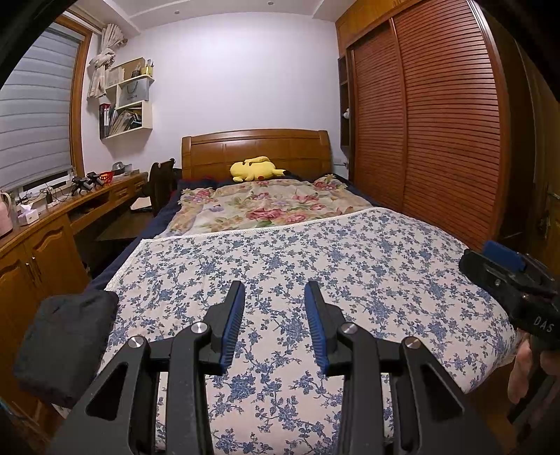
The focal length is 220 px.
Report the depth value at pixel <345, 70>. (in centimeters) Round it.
155 cm or so.
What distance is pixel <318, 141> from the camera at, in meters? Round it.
About 1.97 m.
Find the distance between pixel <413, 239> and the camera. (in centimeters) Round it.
Depth: 76 cm.
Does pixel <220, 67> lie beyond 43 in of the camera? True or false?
true
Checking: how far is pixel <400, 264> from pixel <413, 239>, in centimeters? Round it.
They're about 18 cm apart.
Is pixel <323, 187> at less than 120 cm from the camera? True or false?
false
